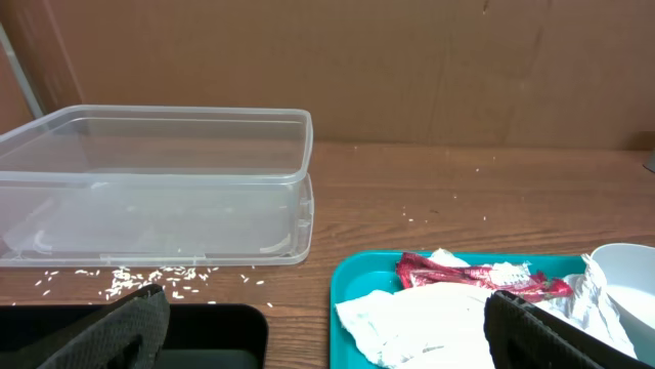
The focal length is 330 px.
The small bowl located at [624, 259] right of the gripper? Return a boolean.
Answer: true
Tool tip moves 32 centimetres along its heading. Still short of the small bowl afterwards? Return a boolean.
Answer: false
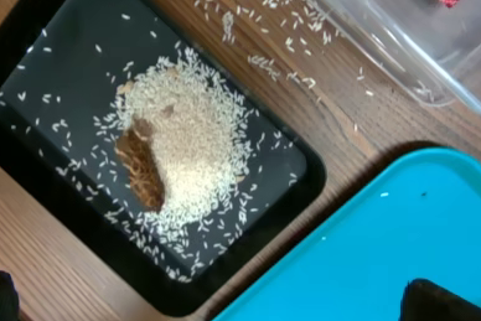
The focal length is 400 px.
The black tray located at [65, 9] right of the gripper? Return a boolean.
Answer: false
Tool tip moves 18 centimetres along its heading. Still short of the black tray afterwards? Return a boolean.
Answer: true
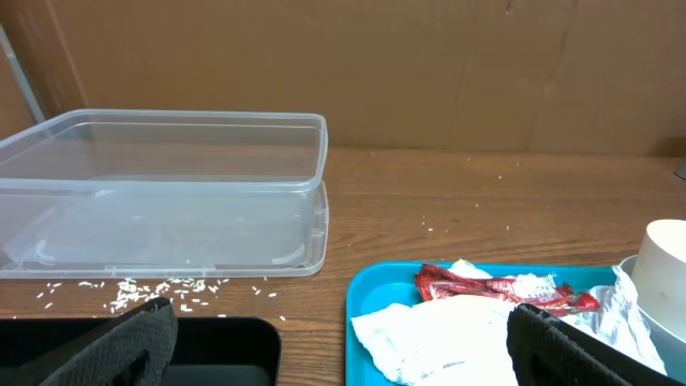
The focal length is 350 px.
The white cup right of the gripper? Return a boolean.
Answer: true
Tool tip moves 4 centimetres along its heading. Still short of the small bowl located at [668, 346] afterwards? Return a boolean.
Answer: true
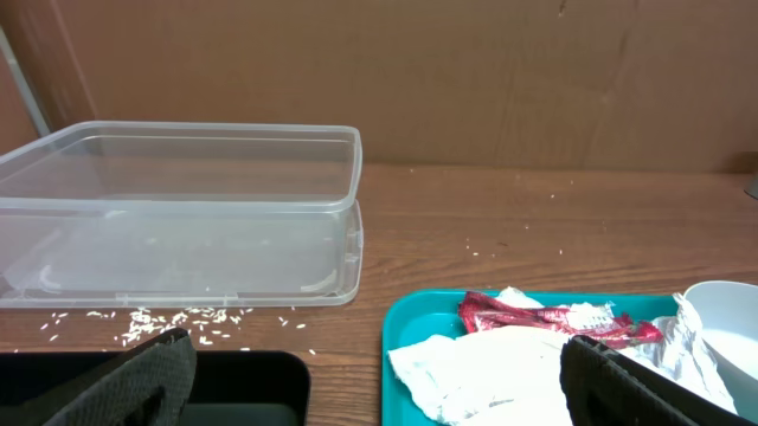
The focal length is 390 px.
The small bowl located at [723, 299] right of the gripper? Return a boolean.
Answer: true
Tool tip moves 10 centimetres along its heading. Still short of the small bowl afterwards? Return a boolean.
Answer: true
